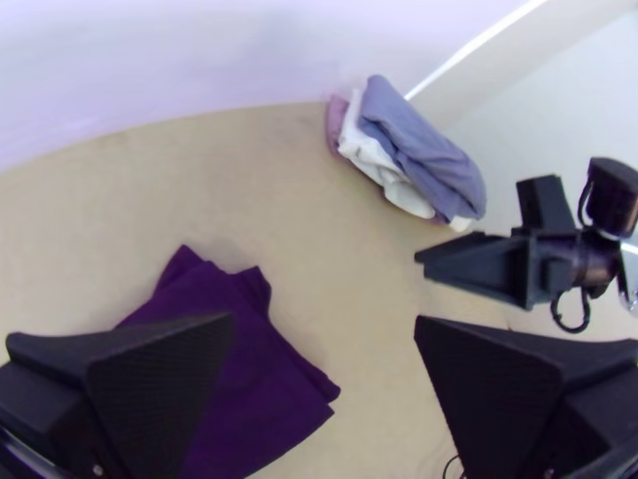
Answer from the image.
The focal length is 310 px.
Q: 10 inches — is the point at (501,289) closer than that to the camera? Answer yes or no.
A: Yes
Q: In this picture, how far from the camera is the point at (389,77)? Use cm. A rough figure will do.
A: 72 centimetres
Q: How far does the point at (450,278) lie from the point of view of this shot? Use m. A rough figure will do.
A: 0.21 metres
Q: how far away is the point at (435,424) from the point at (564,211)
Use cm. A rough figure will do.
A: 40 centimetres
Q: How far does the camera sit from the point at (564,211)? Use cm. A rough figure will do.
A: 20 centimetres
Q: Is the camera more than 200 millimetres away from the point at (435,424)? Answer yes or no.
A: Yes
